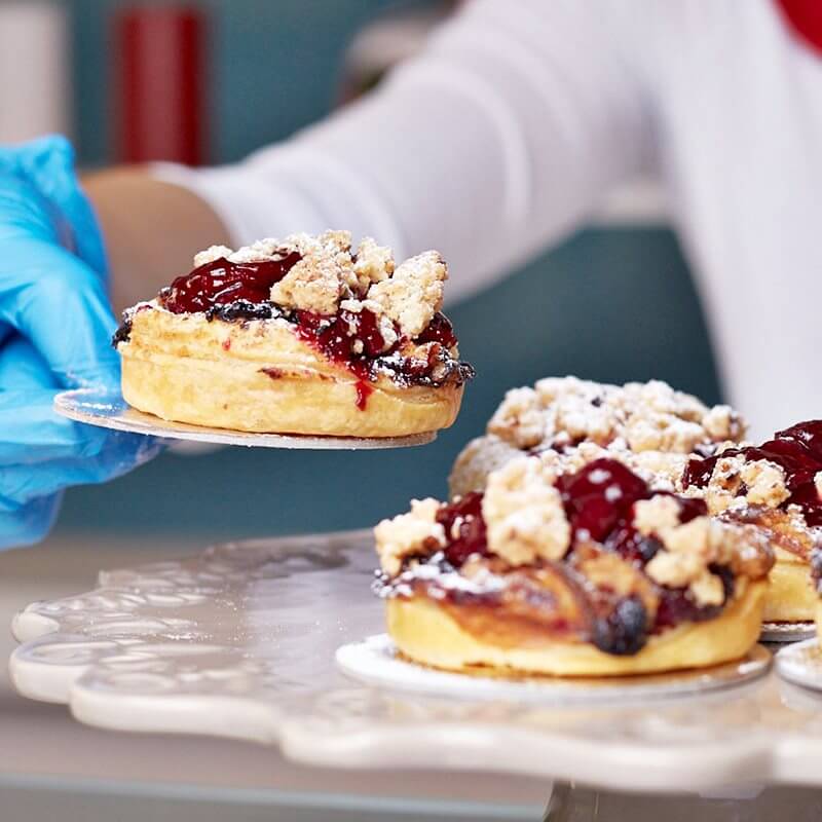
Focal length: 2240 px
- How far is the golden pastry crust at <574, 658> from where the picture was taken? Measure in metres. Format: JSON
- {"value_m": 0.513}
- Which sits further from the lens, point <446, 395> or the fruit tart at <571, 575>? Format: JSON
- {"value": "point <446, 395>"}
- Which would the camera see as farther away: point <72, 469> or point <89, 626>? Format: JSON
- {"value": "point <72, 469>"}
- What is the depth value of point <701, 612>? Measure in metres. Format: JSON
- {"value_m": 0.521}
